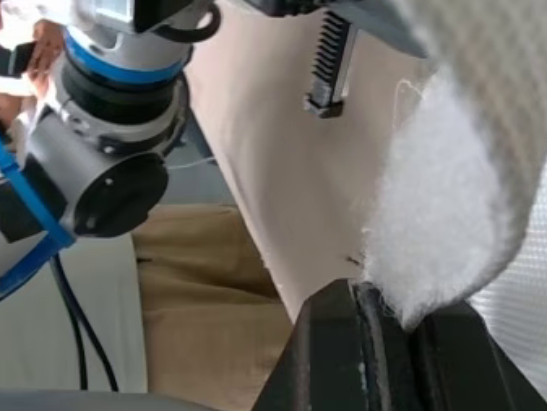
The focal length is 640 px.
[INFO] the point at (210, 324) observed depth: 793 mm.
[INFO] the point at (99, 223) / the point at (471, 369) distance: 316 mm.
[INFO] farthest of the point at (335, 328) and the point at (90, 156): The point at (90, 156).
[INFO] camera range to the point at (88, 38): 291 mm.
